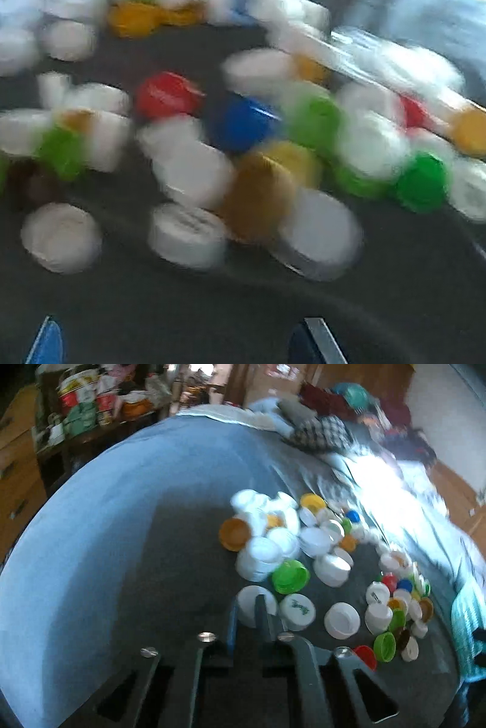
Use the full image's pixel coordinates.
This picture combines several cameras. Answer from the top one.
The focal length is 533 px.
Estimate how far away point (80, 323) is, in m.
0.216
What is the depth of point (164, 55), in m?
0.327
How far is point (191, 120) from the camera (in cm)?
26.7
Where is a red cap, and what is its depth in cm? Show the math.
Pixel: (169, 95)
Edges: (134, 101), (199, 91)
Size in pixels = sqrt((199 - 134)^2 + (101 - 91)^2) = 66 px
True size ≈ 3.6 cm
Distance = focal length * true size / size in pixels = 533 * 3.6 / 66 = 29.1 cm
